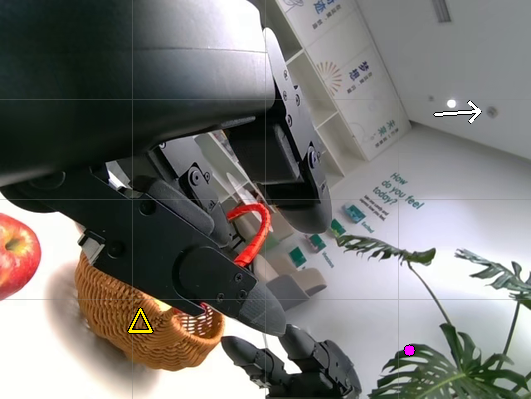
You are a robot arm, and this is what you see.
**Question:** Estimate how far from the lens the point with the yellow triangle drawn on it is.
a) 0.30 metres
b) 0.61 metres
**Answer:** a

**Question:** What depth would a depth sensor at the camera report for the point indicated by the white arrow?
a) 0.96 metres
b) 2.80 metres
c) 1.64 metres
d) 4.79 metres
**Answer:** b

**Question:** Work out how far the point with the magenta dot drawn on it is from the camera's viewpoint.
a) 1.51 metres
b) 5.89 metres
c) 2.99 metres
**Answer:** a

